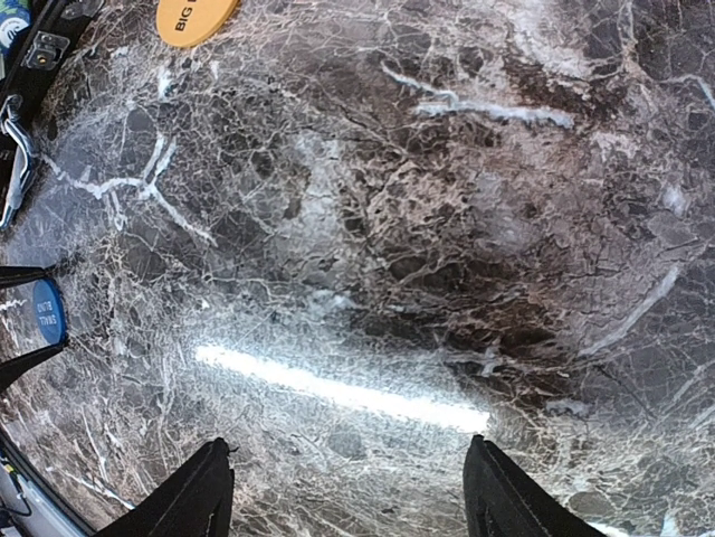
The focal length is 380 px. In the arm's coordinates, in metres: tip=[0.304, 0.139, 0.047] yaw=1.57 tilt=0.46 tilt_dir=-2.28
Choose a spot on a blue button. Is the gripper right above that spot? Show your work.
Blue button: pixel (46, 295)
Going straight down, the gripper lands at: (386, 403)
Error right in the picture ≈ -0.230 m
Error up in the picture ≈ 0.019 m
Picture right, in the arm's axes = (cos(yaw), sin(yaw)) = (cos(1.57), sin(1.57)) = (0.001, 1.000)
Picture up, in the arm's axes = (-sin(yaw), cos(yaw)) = (-1.000, 0.001)
Move = error right × picture right + error up × picture up = -0.230 × (0.001, 1.000) + 0.019 × (-1.000, 0.001) = (-0.019, -0.230) m
New position = tip + move = (0.304, 0.139) + (-0.019, -0.230) = (0.285, -0.091) m
Length of the move = √((-0.019)² + (-0.230)²) = 0.231 m
Lined up (within 0.02 m)? 0.231 ≥ 0.02, so no
